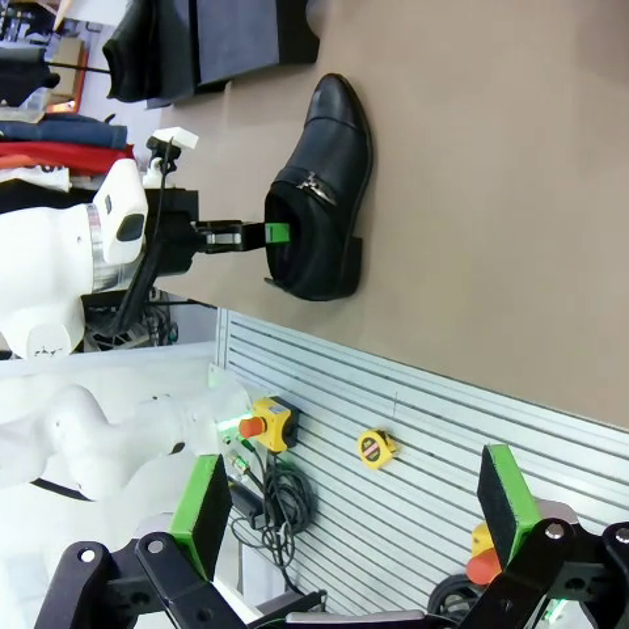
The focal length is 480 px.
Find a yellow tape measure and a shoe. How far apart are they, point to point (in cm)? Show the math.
Yellow tape measure: at (376, 448), depth ≈ 71.6 cm
Shoe: at (315, 195), depth ≈ 49.2 cm
Difference in the image plane ≈ 33.8 cm
Depth difference = 71.6 - 49.2 = 22.4 cm
Distance = √(difference in the image plane² + depth difference²) = √(33.8² + 22.4²) = 40.5 cm
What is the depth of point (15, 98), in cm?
131.3
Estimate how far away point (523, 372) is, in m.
0.420
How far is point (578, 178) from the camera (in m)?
0.367
